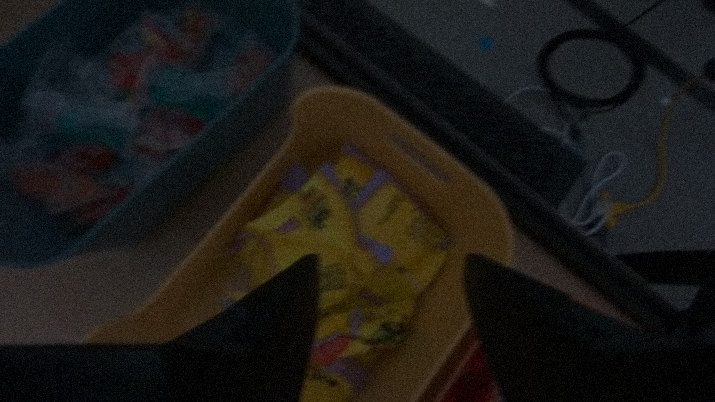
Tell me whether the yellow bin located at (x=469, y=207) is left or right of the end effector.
right
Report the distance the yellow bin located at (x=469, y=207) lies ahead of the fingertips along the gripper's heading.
9.5 centimetres
